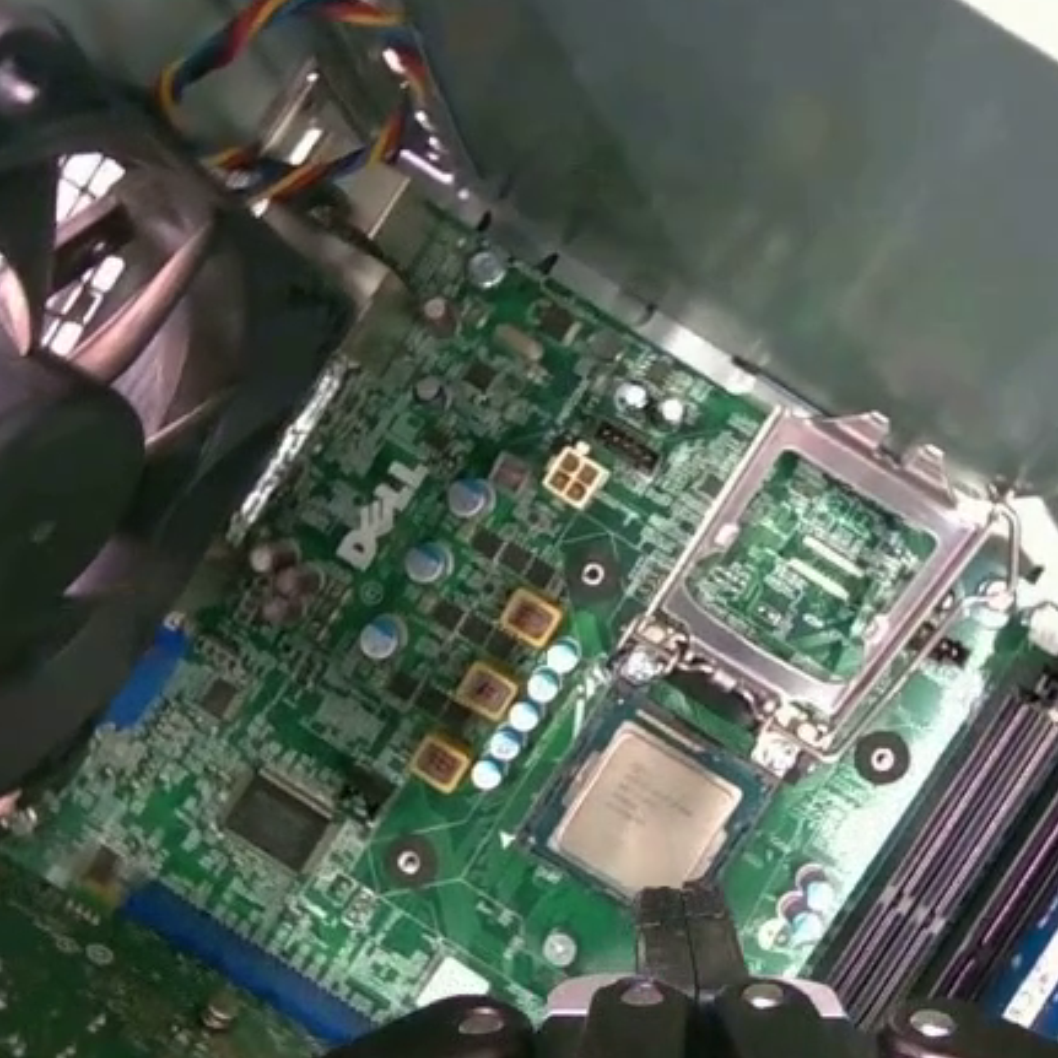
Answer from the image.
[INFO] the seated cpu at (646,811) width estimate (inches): 1.5
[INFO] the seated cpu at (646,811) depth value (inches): 8.2
